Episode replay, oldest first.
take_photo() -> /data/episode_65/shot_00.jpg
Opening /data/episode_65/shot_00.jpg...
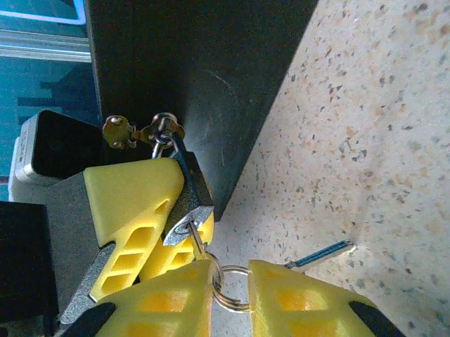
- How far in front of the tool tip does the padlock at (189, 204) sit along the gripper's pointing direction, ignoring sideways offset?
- 1.0 inches.
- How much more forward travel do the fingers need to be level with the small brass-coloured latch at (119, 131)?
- 2.4 inches.
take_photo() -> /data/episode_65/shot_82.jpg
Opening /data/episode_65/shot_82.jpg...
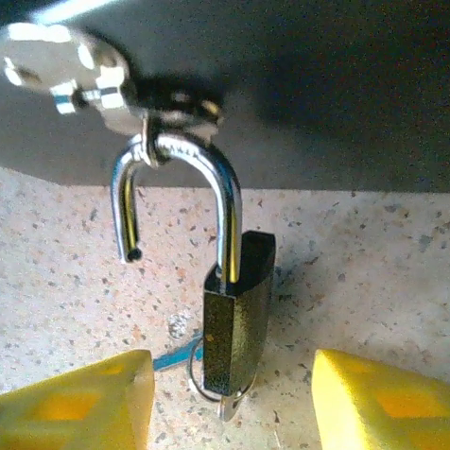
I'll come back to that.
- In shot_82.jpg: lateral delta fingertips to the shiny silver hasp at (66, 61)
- Left 1.0 inches.
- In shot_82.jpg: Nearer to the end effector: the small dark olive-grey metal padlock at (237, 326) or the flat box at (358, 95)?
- The small dark olive-grey metal padlock.
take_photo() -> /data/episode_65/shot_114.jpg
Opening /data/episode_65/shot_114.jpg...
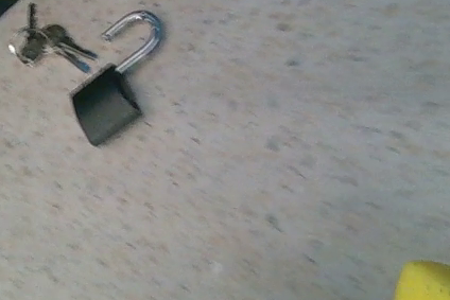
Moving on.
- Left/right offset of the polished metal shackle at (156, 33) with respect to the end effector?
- Left 0.5 inches.
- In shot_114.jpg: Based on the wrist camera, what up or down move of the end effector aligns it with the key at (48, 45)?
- Up 0.5 inches.
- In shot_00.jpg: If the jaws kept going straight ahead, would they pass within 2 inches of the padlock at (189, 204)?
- Yes.
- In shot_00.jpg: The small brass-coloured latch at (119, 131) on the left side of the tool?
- Yes.
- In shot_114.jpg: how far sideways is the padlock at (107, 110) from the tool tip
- Left 1.4 inches.
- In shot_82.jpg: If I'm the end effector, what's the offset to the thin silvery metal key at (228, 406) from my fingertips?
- Left 0.0 inches / down 0.7 inches / forward 0.1 inches.
